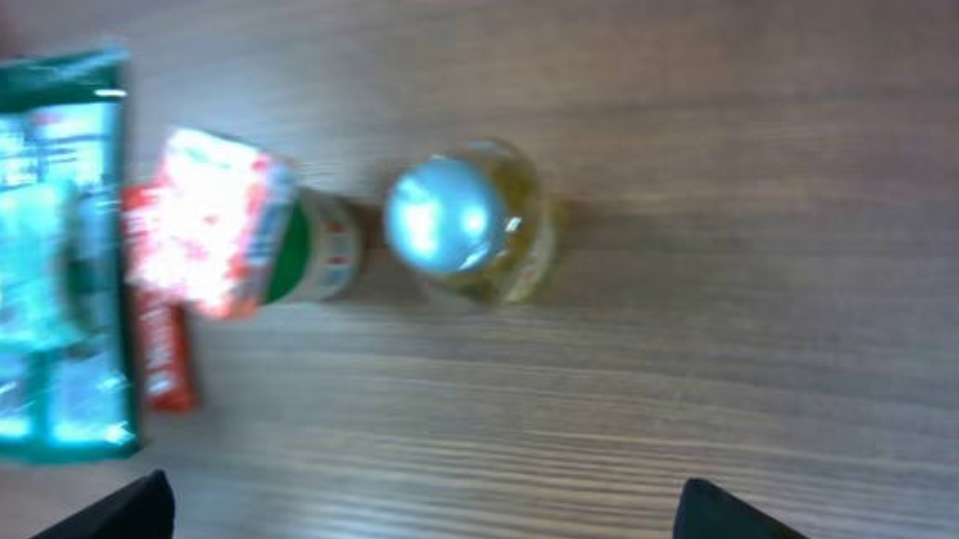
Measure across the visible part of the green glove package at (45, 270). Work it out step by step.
Actual span ≈ 29.5 cm
Opposite edges: (38, 59), (52, 462)
Apparent span = √((52 − 38)² + (462 − 59)²) = 403 px
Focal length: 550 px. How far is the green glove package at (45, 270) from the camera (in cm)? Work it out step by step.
Depth = focal length × actual span / apparent span = 550 × 29.5 / 403 = 40.3 cm
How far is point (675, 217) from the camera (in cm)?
28.0
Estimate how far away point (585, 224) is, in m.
0.293
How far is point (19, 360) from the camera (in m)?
0.399
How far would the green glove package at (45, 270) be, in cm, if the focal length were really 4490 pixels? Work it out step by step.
Depth = focal length × actual span / apparent span = 4490 × 29.5 / 403 = 328.7 cm
